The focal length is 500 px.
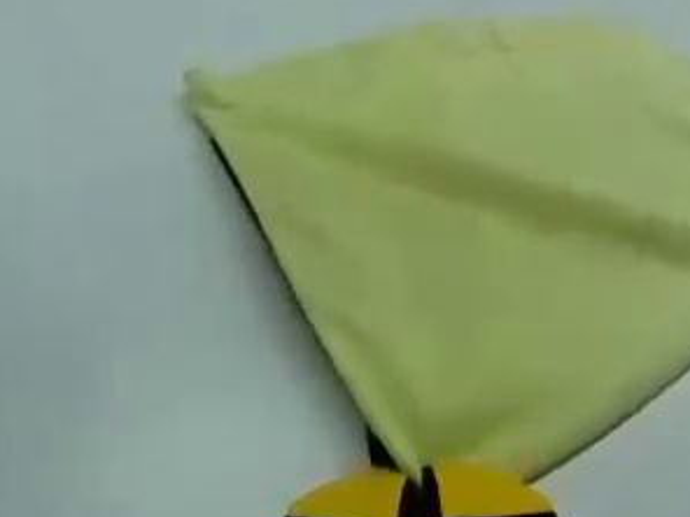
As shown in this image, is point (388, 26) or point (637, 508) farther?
point (388, 26)

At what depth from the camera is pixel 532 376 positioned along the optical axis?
141 mm

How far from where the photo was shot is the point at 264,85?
0.703 feet

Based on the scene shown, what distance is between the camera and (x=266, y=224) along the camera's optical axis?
17.0 cm

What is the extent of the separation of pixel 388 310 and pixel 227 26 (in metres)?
0.204

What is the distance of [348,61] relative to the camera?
228 millimetres

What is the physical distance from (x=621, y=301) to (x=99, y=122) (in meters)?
0.236

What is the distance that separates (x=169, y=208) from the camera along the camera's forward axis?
0.180 m

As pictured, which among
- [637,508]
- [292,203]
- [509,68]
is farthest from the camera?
[509,68]

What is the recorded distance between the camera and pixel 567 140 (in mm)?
208

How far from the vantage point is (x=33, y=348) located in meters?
0.142

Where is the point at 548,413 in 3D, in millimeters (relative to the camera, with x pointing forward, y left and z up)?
(133, -59, -47)

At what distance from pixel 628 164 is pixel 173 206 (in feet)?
0.659

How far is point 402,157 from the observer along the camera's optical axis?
188 millimetres

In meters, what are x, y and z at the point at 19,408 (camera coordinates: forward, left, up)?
(0.130, 0.107, -0.048)

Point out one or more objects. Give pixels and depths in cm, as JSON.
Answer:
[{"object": "white table", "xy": [12, 273], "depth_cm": 15.7}, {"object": "pale yellow garment", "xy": [514, 215], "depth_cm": 18.0}]

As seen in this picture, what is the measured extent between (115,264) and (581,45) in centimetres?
29.7

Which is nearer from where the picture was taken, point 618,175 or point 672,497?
point 672,497
